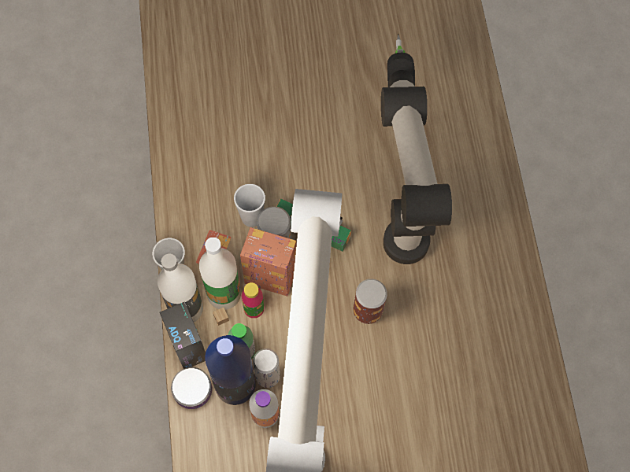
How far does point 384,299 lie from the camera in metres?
2.037

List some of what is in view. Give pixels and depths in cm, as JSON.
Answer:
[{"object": "can", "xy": [191, 388], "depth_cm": 204.6}]

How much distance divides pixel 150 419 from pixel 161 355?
0.196 metres

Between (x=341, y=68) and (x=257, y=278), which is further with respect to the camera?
(x=341, y=68)

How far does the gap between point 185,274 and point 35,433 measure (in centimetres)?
114.9

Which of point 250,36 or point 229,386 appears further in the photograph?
point 250,36

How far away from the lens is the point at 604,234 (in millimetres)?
3080

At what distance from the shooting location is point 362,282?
6.720 feet

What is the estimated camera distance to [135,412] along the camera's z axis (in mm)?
2847

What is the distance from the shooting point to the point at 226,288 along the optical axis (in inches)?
79.61

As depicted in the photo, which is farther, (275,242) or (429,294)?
(429,294)

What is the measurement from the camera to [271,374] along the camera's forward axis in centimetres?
198.2

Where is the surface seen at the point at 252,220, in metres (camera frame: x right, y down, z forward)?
(-0.141, -0.035, 2.178)

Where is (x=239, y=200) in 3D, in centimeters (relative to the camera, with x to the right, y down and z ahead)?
(-16.9, -8.0, 217.3)

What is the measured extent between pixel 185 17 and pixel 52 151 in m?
0.942

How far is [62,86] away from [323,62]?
1.226 metres

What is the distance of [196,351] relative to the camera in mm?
2011

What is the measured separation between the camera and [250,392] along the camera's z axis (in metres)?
2.037
